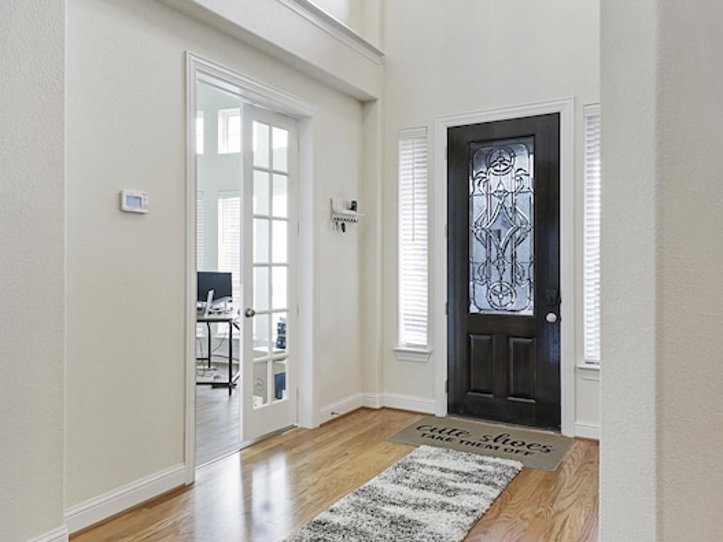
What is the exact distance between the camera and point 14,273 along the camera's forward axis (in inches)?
84.3

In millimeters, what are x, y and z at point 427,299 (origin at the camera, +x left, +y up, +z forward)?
(-531, -231, 4652)

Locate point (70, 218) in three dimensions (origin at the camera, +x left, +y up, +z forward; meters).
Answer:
(1.28, 0.23, 2.47)

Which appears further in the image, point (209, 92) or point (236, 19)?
point (209, 92)

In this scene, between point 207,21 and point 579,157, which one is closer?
point 207,21

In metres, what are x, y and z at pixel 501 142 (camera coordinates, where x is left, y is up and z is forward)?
(-1.06, 0.98, 4.33)

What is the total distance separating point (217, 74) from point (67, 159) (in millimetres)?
1141

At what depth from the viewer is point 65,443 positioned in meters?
2.42

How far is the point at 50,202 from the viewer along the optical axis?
2.27 m

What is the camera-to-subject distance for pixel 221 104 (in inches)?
281

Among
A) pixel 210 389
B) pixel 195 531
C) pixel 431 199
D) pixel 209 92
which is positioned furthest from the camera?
pixel 209 92

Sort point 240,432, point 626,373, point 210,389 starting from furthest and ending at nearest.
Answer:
point 210,389, point 240,432, point 626,373

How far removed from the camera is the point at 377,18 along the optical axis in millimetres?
4763

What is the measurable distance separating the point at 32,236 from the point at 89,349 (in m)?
0.62

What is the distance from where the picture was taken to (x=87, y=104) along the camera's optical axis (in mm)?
2551

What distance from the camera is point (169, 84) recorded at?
117 inches

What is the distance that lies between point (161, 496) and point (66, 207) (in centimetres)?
152

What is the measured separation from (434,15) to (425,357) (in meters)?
2.75

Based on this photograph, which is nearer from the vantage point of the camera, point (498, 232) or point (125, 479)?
point (125, 479)

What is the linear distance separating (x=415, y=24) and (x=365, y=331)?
2577 millimetres

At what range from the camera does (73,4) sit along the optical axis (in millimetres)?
2477

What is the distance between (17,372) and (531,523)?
7.64 ft

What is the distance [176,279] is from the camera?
302 centimetres
